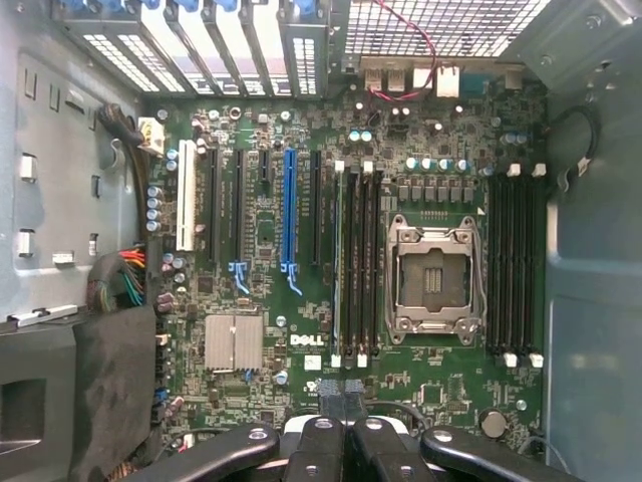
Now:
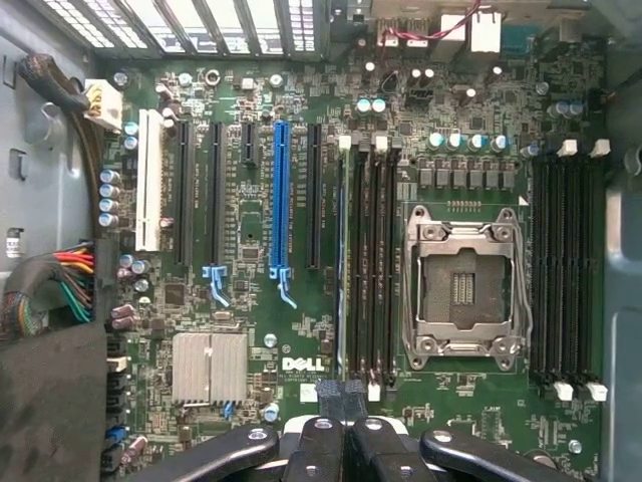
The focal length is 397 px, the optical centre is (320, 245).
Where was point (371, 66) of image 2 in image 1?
[360, 106]
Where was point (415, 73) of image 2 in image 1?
[395, 111]
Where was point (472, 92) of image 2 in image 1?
[439, 126]
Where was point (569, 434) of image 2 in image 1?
[517, 395]
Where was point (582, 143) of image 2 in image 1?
[525, 166]
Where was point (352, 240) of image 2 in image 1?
[345, 242]
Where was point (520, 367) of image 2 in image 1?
[478, 342]
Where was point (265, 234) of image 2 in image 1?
[277, 237]
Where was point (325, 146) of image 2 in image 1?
[324, 167]
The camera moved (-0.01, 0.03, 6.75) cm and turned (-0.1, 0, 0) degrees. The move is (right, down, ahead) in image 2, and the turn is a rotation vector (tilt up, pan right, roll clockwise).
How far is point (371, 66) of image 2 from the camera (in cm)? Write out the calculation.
Match in image 1: (360, 106)
Lens distortion: small
With the camera's turn undone = (360, 106) rotated by (0.1, 0, 0) degrees = (360, 105)
Parallax in y = 105 − 66 = 39 px
Pixels from centre = 105 − 245 = -140 px
Depth = (focal length × move down − pixels from centre × move ahead) / parallax = (397 × 0.03 − (-140) × 6.75) / 39 = (11.91 − (-945)) / 39 = 956.91 / 39 = 24.5 cm
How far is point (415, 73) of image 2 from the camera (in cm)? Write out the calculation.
Match in image 1: (395, 111)
Lens distortion: small
With the camera's turn undone = (395, 111) rotated by (0.1, 0, 0) degrees = (395, 110)
Parallax in y = 110 − 73 = 37 px
Pixels from centre = 110 − 245 = -135 px
Depth = (focal length × move down − pixels from centre × move ahead) / parallax = (397 × 0.03 − (-135) × 6.75) / 37 = (11.91 − (-911.25)) / 37 = 923.16 / 37 = 25.0 cm
